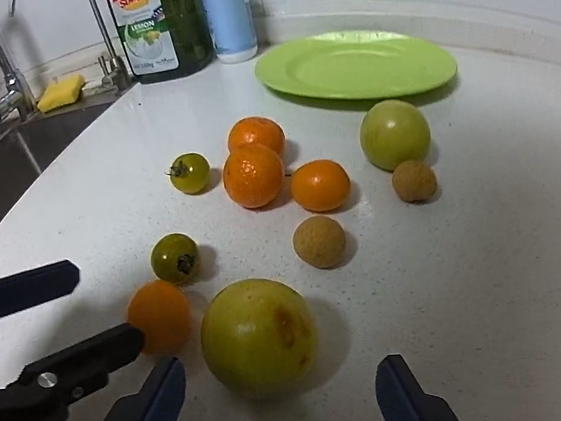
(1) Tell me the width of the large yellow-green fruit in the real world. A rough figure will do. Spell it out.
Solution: two inches
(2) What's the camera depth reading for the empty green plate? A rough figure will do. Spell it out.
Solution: fifteen inches
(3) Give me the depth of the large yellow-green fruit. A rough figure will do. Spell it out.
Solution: five inches
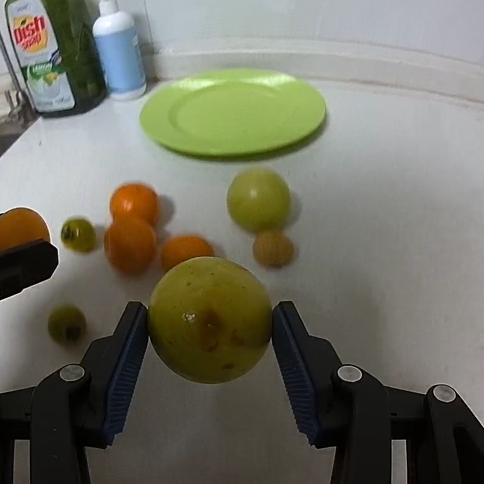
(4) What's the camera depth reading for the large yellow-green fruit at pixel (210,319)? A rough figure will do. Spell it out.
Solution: four inches
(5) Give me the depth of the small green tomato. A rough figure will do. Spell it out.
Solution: ten inches
